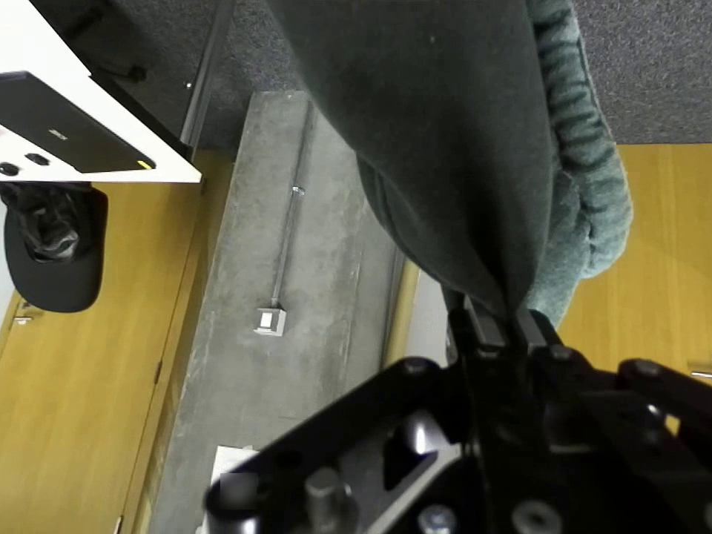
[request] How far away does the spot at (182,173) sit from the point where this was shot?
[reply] 1.40 metres
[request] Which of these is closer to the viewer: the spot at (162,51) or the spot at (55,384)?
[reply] The spot at (162,51)
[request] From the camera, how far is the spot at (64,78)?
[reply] 1.06 metres
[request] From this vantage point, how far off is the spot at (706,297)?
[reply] 1.87 metres
